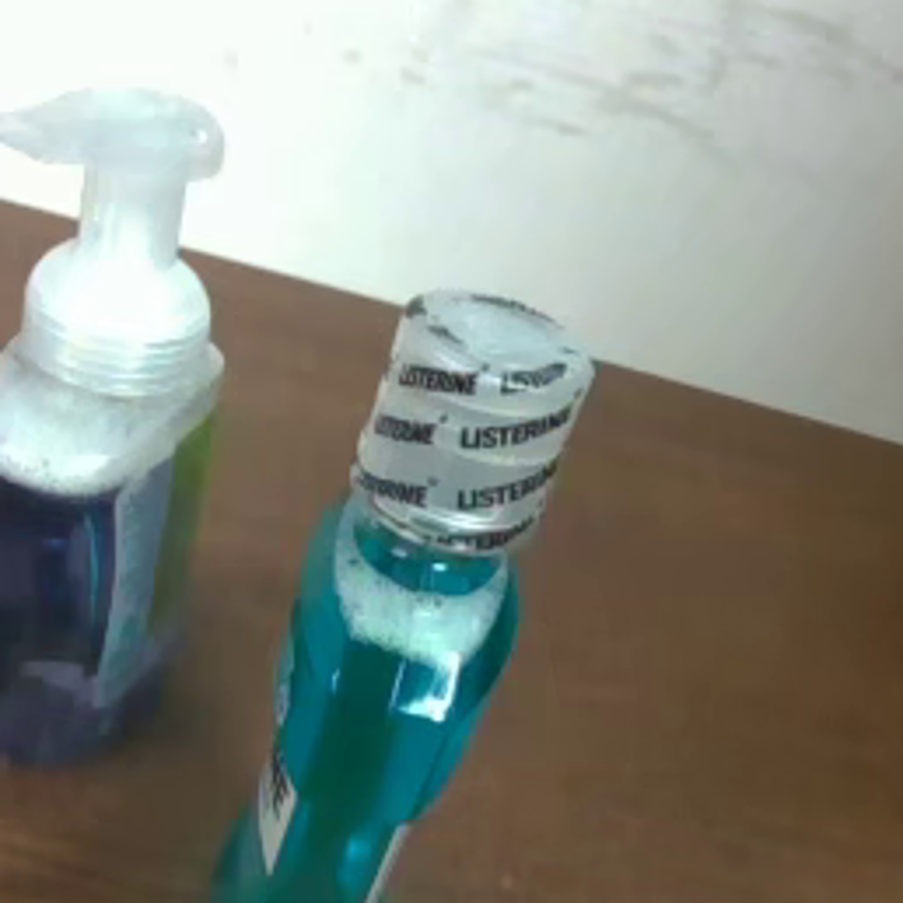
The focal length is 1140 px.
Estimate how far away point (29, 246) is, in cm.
55.2
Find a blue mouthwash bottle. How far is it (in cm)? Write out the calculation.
Position in the image: (407, 607)
Opposite edges: (277, 669), (471, 727)
Apparent size = √((471 − 277)² + (727 − 669)²) = 202 px
True size ≈ 3.6 cm
Distance = focal length × true size / apparent size = 1140 × 3.6 / 202 = 20.3 cm
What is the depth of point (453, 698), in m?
0.187
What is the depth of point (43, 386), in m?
0.259
